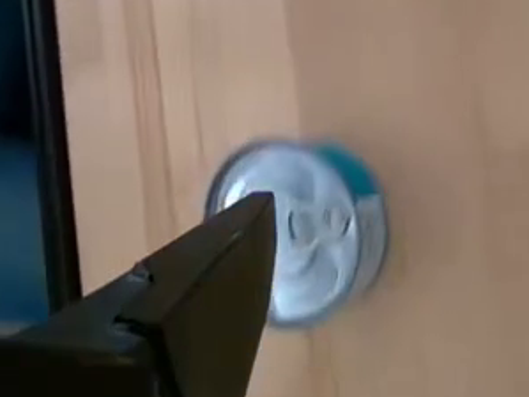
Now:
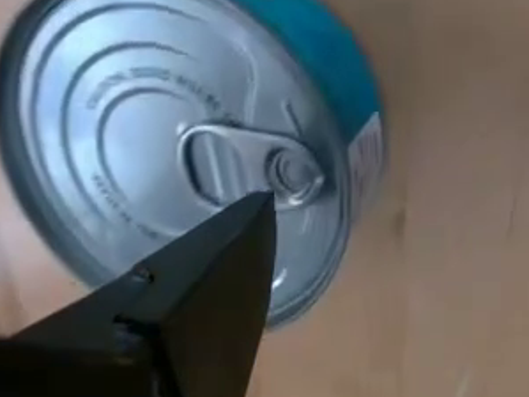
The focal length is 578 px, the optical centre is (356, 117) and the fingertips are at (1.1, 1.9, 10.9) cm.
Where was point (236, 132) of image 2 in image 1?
[310, 208]
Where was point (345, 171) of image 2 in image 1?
[357, 216]
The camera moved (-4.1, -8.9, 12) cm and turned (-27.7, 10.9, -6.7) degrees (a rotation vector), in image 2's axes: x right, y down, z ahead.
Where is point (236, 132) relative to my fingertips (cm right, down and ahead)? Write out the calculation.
Match in image 1: (310, 208)
Lens distortion: small
With the camera's turn undone = (310, 208) rotated by (27.7, -10.9, 6.7) degrees = (196, -95)
Shift in y = -95 - 132 = -227 px
Pixels from centre = -95 - 117 = -212 px
Depth = (focal length * move down - pixels from centre * move ahead) / shift = (578 * (-8.9) - (-212) * 12) / (-227) = (-5144.2 - (-2544)) / (-227) = -2600.2 / (-227) = 11.5 cm
Right of the camera = (x - centre x) * depth / focal length = (236 - 356) * 11.5 / 578 = -2.4 cm
Down from the camera = (y - centre y) * depth / focal length = (132 - 117) * 11.5 / 578 = 0.3 cm
From the fingertips = (right, down, depth) - fingertips = (-2.4, 0.3, 11.5) - (1.1, 1.9, 10.9) = (-3.5, -1.6, 0.6) cm
If I closed now, would that point be between the fingertips? maybe
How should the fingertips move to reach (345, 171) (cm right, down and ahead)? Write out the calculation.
Match in image 1: (357, 216)
Lens distortion: small
With the camera's turn undone = (357, 216) rotated by (27.7, -10.9, 6.7) degrees = (247, -79)
Shift in y = -79 - 171 = -250 px
Pixels from centre = -79 - 117 = -196 px
Depth = (focal length * move down - pixels from centre * move ahead) / shift = (578 * (-8.9) - (-196) * 12) / (-250) = (-5144.2 - (-2352)) / (-250) = -2792.2 / (-250) = 11.2 cm
Right of the camera = (x - centre x) * depth / focal length = (345 - 356) * 11.2 / 578 = -0.2 cm
Down from the camera = (y - centre y) * depth / focal length = (171 - 117) * 11.2 / 578 = 1.0 cm
From the fingertips = (right, down, depth) - fingertips = (-0.2, 1.0, 11.2) - (1.1, 1.9, 10.9) = (-1.3, -0.9, 0.3) cm
If I closed now, would that point be between the fingertips? maybe
